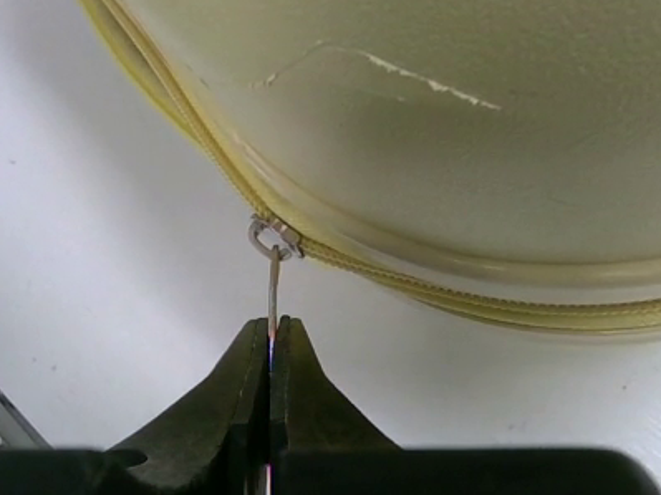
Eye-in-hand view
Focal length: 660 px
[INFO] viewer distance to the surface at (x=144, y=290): 29 cm.
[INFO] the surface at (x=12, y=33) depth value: 37 cm.
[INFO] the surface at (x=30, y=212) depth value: 33 cm.
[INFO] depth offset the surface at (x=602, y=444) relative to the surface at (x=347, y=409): 13 cm.
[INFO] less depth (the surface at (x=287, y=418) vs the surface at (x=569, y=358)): The surface at (x=287, y=418).
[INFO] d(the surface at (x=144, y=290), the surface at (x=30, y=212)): 9 cm.
